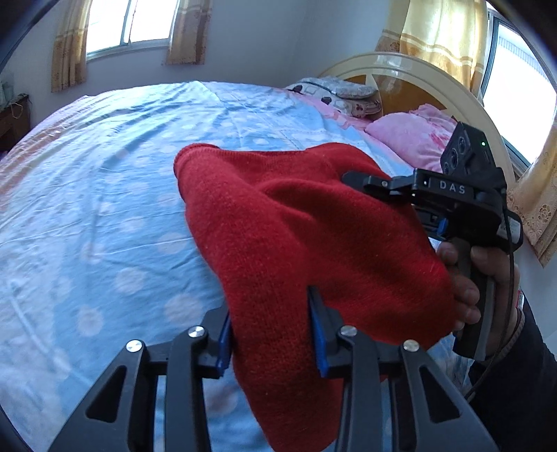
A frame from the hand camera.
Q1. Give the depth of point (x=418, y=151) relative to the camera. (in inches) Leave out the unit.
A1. 22.8

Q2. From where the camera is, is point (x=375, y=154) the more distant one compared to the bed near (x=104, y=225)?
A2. yes

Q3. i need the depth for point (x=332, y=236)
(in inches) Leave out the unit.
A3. 5.4

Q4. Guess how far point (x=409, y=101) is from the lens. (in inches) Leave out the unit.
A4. 32.3

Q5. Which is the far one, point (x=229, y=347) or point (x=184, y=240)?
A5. point (x=184, y=240)

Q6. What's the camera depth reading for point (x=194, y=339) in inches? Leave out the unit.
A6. 2.8

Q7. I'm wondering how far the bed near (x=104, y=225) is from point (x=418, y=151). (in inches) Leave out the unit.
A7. 33.8

